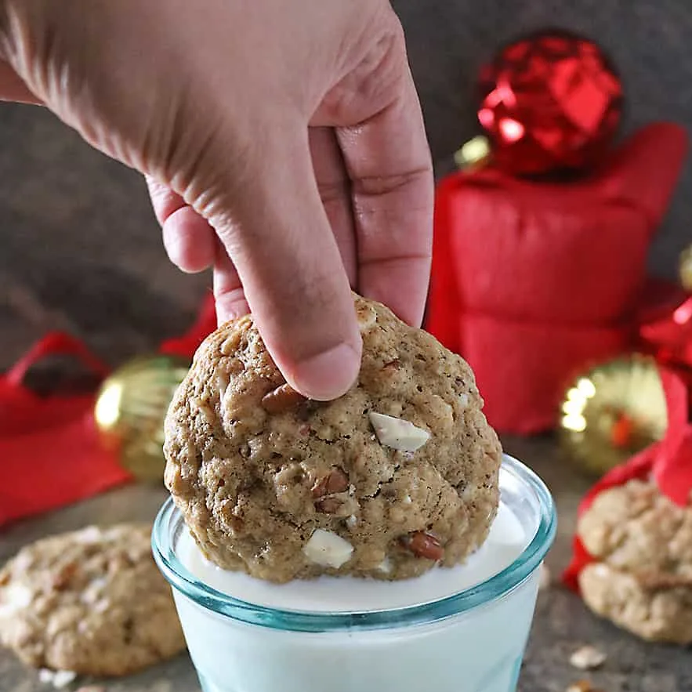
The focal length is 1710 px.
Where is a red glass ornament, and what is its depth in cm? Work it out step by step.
Pixel: (550, 104)
Opposite edges: (496, 164), (599, 48)
Apparent span = sqrt((599 - 496)**2 + (164 - 48)**2) = 155 px
Real span ~ 5.2 cm
Distance = focal length * real span / apparent span = 1710 * 5.2 / 155 = 57.4 cm
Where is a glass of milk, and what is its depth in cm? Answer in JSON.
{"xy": [364, 691], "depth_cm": 41.0}
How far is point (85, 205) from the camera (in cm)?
64.5
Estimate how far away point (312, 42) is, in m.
0.375
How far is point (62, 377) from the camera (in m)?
0.685
